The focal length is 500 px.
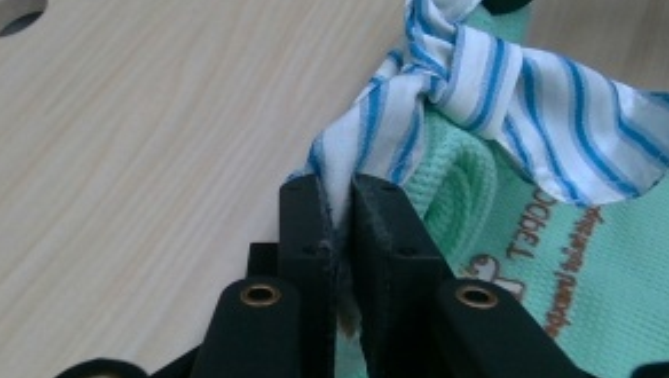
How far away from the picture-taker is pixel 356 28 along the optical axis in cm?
27.9

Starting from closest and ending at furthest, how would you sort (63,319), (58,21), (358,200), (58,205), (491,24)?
(358,200) < (491,24) < (63,319) < (58,205) < (58,21)

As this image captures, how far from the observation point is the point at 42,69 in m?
0.283

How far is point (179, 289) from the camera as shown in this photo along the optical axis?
0.661ft

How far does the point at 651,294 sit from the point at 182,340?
175 mm

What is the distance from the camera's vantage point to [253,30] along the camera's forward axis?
28.5 cm

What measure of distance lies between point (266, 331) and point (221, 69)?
0.230m

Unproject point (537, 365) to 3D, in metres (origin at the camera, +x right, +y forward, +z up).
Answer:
(0.022, 0.057, -0.019)

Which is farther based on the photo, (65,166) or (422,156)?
(65,166)

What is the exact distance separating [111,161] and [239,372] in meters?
0.214

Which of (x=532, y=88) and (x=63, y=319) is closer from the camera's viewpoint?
(x=532, y=88)

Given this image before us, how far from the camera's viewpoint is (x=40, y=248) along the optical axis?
8.52 inches

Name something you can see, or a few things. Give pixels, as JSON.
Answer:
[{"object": "tie", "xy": [496, 83]}]

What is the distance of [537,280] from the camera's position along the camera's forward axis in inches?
7.63

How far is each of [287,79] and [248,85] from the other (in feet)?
0.069

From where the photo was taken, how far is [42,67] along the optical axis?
285 millimetres

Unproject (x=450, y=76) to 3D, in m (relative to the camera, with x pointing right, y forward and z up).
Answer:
(0.025, 0.111, 0.024)

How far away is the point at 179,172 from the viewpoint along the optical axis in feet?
0.767
